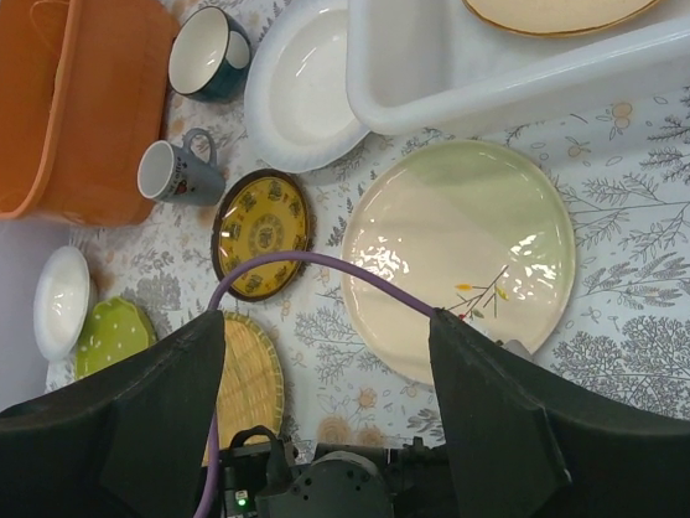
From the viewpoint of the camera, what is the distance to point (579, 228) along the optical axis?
1.218 feet

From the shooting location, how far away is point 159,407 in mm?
92

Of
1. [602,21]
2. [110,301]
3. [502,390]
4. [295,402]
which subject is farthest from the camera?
[110,301]

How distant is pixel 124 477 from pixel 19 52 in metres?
0.896

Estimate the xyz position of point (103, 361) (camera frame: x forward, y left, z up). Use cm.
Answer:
(70.3, 35.6, -15.0)

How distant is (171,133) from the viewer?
69.8cm

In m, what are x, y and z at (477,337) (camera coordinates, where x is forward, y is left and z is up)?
(0.117, -0.032, -0.019)

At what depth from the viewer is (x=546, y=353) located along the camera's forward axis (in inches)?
14.67

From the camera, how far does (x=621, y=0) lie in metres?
0.355

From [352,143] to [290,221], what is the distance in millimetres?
124

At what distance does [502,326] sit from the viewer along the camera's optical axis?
38.7cm

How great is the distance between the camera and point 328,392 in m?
0.481

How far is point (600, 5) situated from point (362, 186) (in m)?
0.245

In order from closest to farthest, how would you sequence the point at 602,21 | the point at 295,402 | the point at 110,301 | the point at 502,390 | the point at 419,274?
the point at 502,390
the point at 602,21
the point at 419,274
the point at 295,402
the point at 110,301

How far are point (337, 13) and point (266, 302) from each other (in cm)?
32.0

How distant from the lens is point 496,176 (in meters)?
0.406

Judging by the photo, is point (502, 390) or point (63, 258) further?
point (63, 258)

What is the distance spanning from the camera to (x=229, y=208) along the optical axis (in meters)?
0.585

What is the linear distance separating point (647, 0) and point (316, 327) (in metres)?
0.382

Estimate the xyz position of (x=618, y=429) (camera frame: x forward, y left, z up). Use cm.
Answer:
(6.0, -3.3, -2.1)

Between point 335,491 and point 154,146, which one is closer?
point 335,491

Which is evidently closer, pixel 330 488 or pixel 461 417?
pixel 461 417

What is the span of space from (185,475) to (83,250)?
0.805 m
